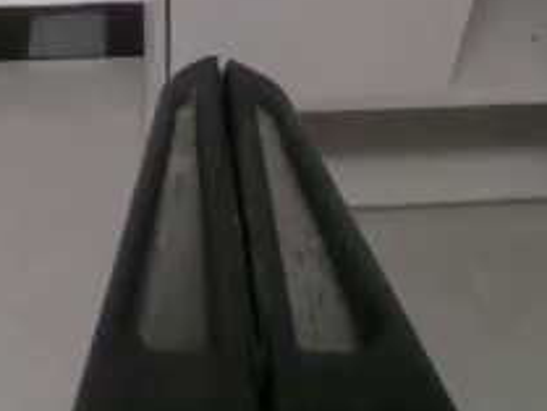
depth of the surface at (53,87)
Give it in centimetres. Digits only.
90.5
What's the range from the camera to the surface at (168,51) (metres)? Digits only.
0.655
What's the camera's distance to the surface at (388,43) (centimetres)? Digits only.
69.0
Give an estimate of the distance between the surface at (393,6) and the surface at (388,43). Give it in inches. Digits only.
1.4
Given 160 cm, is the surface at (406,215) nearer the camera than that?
yes
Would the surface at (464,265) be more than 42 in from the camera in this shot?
no
